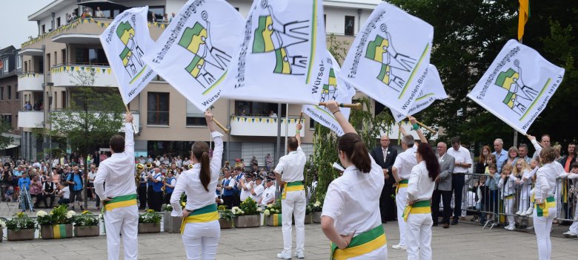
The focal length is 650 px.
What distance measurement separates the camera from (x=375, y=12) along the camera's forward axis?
380 inches

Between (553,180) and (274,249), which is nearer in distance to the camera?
(553,180)

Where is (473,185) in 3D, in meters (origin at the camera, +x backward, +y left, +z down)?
(-16.25, -4.63, 1.38)

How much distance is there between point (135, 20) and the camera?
10328mm

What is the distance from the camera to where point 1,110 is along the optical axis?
214 ft

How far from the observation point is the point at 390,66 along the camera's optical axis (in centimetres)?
959

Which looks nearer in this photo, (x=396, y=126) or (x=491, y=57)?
(x=491, y=57)

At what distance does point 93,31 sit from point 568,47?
30.5 metres

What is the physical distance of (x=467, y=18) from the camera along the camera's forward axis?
1121 inches

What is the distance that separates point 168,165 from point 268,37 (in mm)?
23142

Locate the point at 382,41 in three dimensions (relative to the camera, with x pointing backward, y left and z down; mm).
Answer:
(-9664, -1395, -1318)

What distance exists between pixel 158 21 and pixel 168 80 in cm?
3448

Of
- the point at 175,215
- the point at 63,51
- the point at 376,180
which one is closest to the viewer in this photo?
the point at 376,180

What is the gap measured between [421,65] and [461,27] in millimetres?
20010

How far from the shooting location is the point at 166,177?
24.1m

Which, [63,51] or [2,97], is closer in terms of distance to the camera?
[63,51]

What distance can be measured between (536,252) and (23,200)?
20.3 meters

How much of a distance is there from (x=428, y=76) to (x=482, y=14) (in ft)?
56.1

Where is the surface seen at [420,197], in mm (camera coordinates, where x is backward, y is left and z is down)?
(-8938, -1810, 923)

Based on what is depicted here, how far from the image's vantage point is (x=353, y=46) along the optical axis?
31.4ft

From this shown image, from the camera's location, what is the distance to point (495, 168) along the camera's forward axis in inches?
616

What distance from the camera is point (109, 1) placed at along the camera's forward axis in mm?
43531

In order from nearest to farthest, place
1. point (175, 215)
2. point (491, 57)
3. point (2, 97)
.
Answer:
point (175, 215), point (491, 57), point (2, 97)
